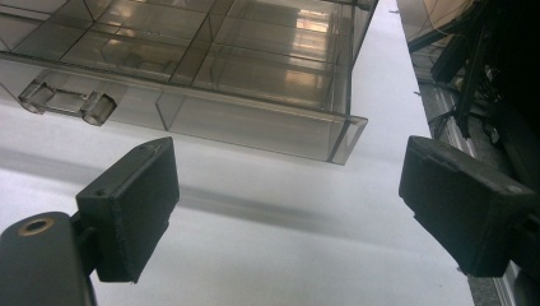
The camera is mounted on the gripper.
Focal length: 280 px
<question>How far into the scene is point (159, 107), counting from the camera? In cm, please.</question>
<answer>11.0 cm</answer>
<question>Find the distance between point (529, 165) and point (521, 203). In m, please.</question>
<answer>1.249 m</answer>
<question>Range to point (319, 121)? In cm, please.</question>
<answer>10.2 cm</answer>
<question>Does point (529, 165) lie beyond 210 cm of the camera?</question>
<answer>no</answer>
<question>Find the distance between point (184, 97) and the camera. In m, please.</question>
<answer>0.107 m</answer>
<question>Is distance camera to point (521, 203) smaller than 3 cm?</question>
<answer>no</answer>
